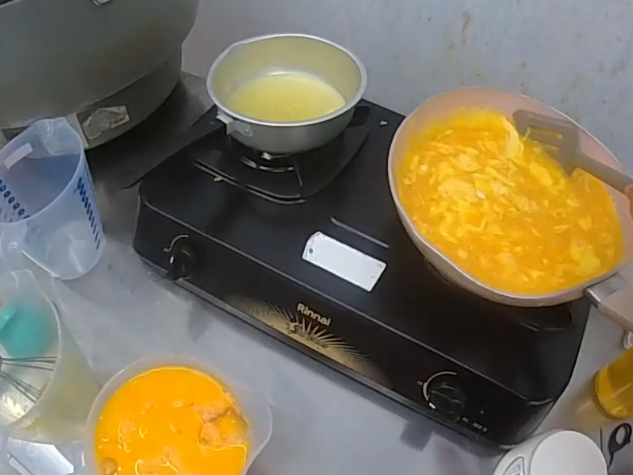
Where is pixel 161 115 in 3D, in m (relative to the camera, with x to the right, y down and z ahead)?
(-0.285, -0.230, 0.863)

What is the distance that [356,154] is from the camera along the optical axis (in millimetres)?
663

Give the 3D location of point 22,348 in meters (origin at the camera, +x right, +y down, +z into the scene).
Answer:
(-0.394, 0.127, 0.562)

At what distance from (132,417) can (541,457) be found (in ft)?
1.49

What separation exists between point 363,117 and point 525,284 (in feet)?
1.13

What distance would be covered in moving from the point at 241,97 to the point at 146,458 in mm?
461

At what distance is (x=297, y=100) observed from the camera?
0.64 meters

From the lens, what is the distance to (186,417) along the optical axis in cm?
39.9

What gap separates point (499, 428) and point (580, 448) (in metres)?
0.11

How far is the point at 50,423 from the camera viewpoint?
48.0 centimetres

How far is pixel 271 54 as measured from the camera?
0.65m

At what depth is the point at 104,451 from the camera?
1.229 feet

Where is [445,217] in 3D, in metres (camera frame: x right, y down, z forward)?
(0.134, -0.023, 0.507)

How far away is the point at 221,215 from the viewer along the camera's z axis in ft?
2.19

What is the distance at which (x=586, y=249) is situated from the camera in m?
0.49

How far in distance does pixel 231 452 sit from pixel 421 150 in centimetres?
38.4

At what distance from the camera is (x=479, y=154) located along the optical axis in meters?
0.57
